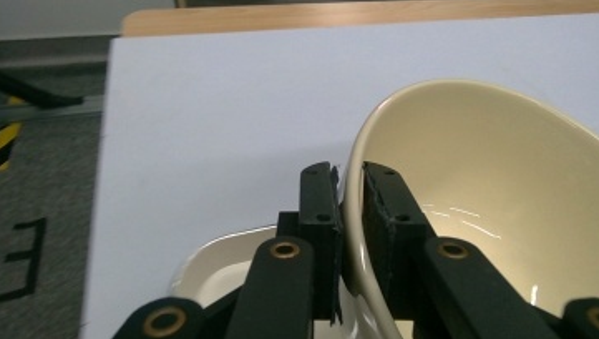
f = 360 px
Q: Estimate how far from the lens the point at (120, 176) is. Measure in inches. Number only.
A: 9
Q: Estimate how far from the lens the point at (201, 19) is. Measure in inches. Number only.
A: 15
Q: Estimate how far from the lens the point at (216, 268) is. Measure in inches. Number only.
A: 7
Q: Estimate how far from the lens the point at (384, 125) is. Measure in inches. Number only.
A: 4
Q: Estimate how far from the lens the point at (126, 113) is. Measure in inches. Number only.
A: 10
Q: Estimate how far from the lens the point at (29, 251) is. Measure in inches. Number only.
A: 32
